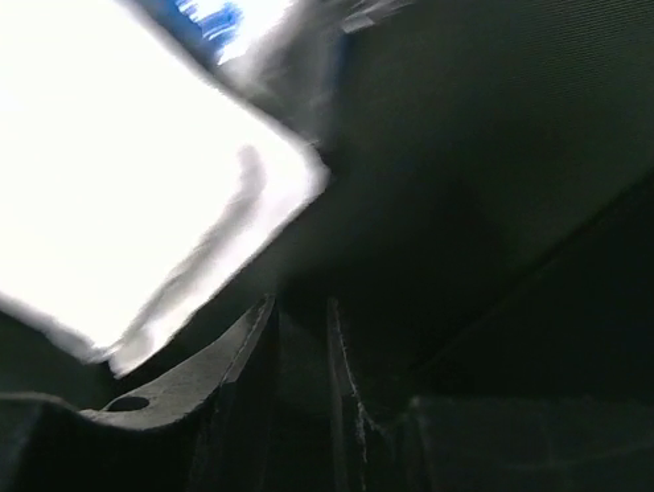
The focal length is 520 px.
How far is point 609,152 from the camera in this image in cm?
13.4

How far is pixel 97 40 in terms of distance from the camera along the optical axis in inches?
4.20

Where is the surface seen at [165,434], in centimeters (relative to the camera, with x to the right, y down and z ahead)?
(-1.7, 2.0, 5.5)

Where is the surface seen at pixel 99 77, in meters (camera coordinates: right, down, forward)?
(-0.049, -0.036, 0.109)

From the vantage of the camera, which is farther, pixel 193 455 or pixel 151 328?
pixel 151 328

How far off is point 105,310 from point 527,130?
12.0 cm

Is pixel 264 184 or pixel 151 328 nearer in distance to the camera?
pixel 264 184

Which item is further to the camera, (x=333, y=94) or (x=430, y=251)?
(x=430, y=251)

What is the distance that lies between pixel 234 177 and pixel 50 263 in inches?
2.08

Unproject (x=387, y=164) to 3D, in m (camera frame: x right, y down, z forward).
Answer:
(0.016, -0.022, 0.138)

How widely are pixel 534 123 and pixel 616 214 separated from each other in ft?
0.11

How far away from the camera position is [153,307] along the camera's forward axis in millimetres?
144

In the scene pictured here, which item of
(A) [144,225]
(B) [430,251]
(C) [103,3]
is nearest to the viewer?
(C) [103,3]

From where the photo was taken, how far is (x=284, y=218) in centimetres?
13.2

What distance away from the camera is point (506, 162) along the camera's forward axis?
0.448 feet

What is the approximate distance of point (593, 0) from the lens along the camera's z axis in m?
0.12

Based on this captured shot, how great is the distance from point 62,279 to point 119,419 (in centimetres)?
8.4

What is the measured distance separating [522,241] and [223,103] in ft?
0.30

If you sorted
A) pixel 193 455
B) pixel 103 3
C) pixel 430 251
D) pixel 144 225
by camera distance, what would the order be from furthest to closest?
pixel 430 251
pixel 144 225
pixel 103 3
pixel 193 455

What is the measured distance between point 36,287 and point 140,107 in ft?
0.19

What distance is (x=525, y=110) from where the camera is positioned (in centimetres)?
12.9

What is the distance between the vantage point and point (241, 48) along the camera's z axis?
0.09 metres

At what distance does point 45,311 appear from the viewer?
0.14m
